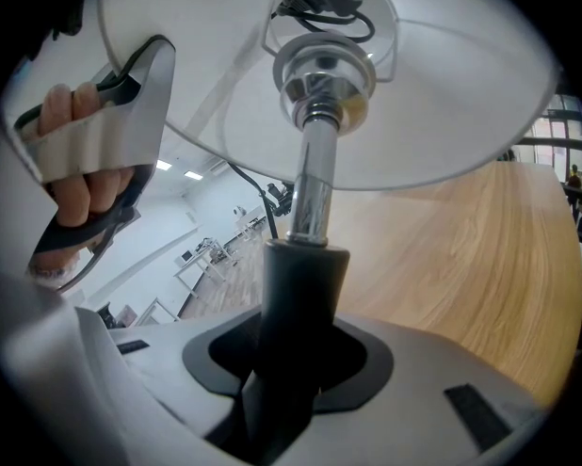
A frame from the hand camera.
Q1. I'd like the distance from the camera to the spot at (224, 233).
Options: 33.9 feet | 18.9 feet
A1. 18.9 feet

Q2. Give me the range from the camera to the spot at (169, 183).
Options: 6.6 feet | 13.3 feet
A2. 13.3 feet

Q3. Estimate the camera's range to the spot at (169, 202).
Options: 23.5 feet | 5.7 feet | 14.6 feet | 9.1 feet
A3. 14.6 feet

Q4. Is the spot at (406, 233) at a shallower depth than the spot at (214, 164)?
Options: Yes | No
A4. Yes

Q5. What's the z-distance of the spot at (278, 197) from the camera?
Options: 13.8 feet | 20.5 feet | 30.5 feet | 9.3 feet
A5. 13.8 feet

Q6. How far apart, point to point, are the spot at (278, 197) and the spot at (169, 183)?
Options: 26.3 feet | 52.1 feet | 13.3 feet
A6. 13.3 feet

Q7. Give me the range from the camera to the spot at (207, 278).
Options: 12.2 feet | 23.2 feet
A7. 12.2 feet

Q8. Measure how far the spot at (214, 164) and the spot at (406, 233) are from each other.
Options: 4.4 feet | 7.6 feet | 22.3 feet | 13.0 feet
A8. 22.3 feet

